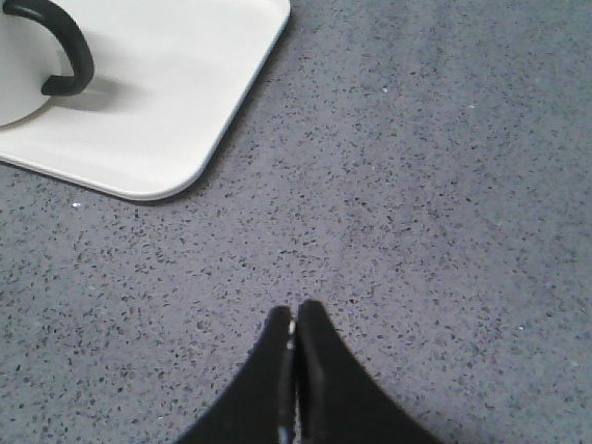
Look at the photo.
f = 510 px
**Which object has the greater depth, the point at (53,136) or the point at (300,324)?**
the point at (53,136)

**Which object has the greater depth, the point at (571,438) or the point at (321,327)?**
the point at (571,438)

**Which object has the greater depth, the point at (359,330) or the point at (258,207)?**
the point at (258,207)

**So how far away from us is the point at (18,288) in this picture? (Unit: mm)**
approx. 263 millimeters

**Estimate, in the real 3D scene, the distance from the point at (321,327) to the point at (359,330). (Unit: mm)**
approx. 158 millimeters

